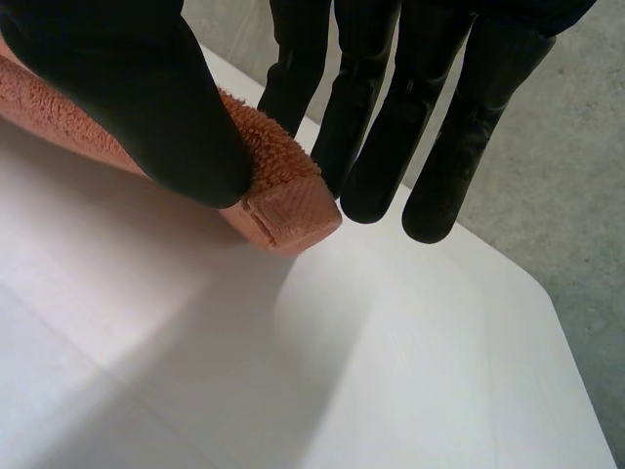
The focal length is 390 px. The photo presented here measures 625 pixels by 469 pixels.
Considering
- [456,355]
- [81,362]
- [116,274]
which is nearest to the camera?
[81,362]

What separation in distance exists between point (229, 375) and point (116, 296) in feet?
0.230

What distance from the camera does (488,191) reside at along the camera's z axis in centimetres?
59.9

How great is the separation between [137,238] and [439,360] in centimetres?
23.8

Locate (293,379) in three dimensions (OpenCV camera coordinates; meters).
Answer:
(-0.009, 0.082, 0.213)

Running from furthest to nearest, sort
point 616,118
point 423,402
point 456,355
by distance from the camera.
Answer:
point 616,118, point 456,355, point 423,402

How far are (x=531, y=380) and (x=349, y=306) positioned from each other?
0.674 ft

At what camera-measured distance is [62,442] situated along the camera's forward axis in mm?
138

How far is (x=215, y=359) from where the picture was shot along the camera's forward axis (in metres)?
0.197

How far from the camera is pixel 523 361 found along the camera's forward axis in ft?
1.235

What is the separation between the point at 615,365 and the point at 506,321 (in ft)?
1.205

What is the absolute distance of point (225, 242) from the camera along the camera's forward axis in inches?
10.81

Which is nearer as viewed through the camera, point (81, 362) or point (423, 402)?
point (81, 362)

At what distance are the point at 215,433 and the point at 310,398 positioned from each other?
0.058m

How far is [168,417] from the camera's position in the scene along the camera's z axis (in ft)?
0.535

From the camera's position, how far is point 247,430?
17.8 cm

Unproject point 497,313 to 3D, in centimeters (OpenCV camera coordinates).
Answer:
(21.0, 9.1, 42.6)

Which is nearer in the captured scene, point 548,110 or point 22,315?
point 22,315

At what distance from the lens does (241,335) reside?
218 millimetres

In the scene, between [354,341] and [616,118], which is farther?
[616,118]

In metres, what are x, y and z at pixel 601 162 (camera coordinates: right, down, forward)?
(0.409, -0.096, 0.533)

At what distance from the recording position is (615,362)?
24.41 inches

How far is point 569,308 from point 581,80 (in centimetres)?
34.8
